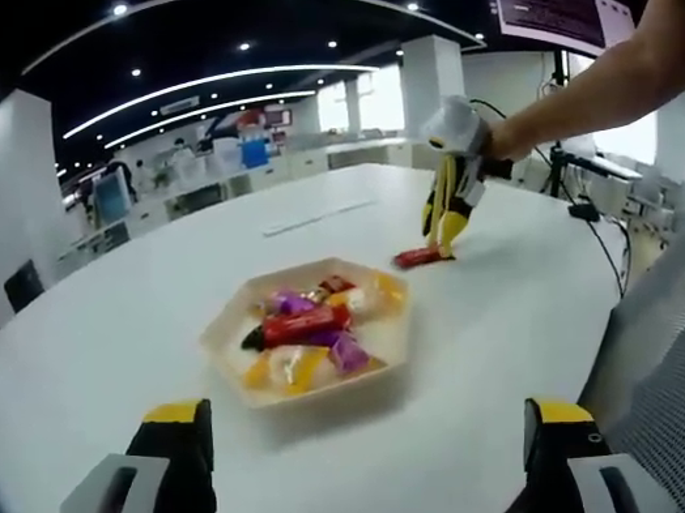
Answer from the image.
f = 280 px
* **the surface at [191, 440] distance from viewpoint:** 6.2 cm
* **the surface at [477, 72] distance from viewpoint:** 386.6 cm
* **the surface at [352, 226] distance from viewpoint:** 55.3 cm
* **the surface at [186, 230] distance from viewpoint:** 77.3 cm
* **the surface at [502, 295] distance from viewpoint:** 28.7 cm
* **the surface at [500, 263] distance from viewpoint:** 35.3 cm
